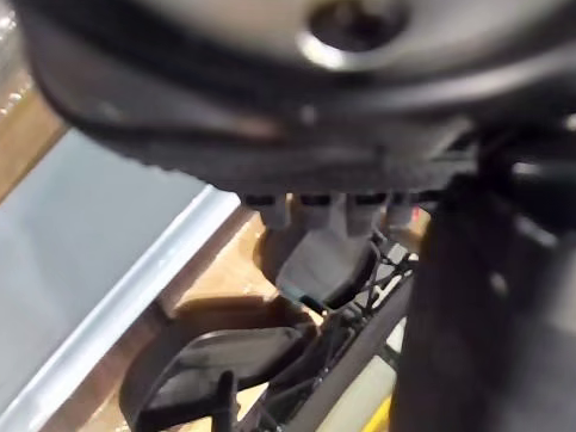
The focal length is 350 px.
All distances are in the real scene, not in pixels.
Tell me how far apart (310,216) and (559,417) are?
0.355 ft

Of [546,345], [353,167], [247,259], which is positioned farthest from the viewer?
[247,259]

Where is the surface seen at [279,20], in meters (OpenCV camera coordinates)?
(-0.001, -0.022, 0.044)

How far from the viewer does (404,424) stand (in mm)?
58

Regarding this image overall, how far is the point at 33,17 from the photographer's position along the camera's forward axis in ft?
0.158

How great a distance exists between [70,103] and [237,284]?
0.386 metres

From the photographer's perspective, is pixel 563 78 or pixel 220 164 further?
pixel 220 164

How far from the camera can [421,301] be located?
5.5 cm

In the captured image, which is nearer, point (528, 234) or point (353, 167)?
point (528, 234)

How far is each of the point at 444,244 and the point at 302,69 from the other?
3.1 centimetres

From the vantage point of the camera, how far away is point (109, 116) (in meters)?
0.054

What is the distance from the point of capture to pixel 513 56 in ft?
0.132

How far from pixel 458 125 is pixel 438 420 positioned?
0.143 feet

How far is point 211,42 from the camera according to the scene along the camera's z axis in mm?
46

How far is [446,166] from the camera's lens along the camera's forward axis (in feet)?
0.186

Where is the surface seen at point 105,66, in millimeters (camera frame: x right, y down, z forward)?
(-22, -18, 49)

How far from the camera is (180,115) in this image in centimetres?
5.1

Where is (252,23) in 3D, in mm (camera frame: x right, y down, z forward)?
(-4, -21, 44)

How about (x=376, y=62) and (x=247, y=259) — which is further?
(x=247, y=259)

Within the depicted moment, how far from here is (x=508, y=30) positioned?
0.128ft

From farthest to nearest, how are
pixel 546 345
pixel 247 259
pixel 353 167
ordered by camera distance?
pixel 247 259 → pixel 353 167 → pixel 546 345

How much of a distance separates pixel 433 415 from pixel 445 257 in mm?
25
